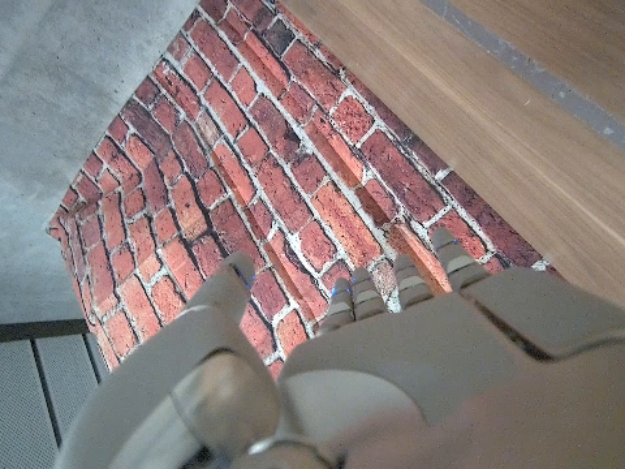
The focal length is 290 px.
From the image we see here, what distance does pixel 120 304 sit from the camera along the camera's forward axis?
2.284ft

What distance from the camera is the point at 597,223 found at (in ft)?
0.842

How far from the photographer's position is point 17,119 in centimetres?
81.5

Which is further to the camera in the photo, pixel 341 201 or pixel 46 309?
pixel 46 309

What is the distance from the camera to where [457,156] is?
16.56 inches

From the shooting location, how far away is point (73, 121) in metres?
0.869

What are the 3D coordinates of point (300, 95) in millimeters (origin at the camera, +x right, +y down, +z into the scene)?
(-25, -277, 642)

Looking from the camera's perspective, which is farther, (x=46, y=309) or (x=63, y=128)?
(x=46, y=309)

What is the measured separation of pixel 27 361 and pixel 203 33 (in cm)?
135.6

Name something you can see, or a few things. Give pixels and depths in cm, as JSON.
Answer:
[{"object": "brick wall", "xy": [246, 196], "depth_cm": 66.7}]

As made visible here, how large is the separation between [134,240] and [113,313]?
161mm

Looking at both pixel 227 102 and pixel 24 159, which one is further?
pixel 24 159

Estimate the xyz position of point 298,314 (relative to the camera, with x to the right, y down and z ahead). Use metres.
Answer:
(-0.025, 0.144, 0.563)

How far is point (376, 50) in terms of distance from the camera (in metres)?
0.414

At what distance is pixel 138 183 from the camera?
0.828 meters

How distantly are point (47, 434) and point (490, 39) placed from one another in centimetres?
164.0

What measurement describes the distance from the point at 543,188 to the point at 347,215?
12.23 inches

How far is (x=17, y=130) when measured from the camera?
830 mm
